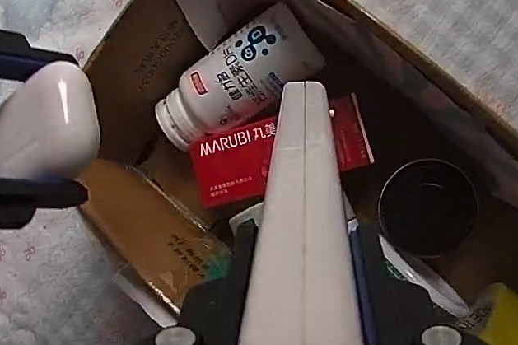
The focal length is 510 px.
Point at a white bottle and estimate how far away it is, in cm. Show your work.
Location: (244, 74)
Edge pixels: (164, 133), (303, 32)
Span in the image = sqrt((303 - 164)^2 + (133 - 32)^2) = 172 px
True span: about 10.6 cm
Depth = focal length * true span / span in the image = 510 * 10.6 / 172 = 31.4 cm
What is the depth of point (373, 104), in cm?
31.3
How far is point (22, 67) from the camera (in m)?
0.171
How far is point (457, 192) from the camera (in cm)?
26.4
